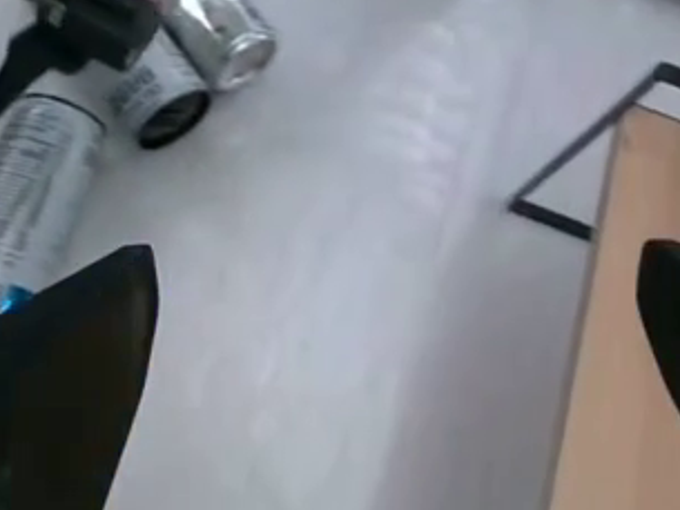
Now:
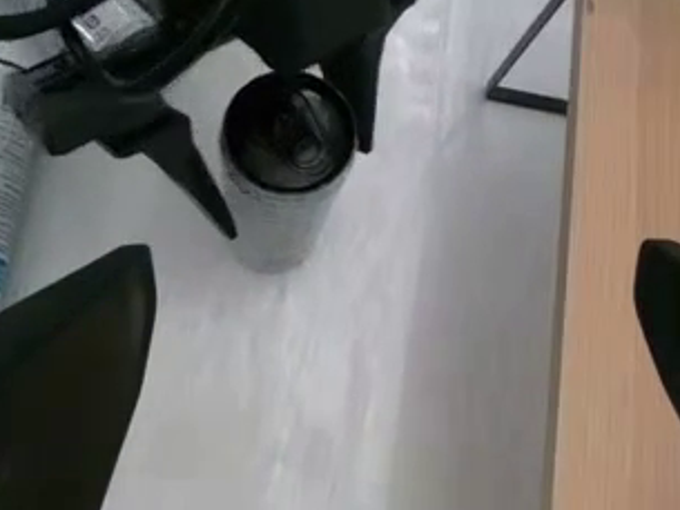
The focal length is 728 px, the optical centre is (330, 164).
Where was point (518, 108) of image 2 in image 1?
[542, 225]
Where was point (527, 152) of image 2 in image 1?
[546, 269]
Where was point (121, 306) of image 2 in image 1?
on the gripper
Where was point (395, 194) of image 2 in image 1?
[408, 290]
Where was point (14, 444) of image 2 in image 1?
on the gripper
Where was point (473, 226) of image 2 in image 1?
[480, 334]
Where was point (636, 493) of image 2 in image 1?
out of view
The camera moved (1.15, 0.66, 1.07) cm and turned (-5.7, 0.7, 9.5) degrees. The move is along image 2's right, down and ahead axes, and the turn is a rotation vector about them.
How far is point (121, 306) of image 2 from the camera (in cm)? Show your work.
Match in image 1: it moves with the camera, so can't triangulate
Estimated depth ≈ 9.0 cm
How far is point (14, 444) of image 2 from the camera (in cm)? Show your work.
Match in image 1: it moves with the camera, so can't triangulate
Estimated depth ≈ 6.7 cm
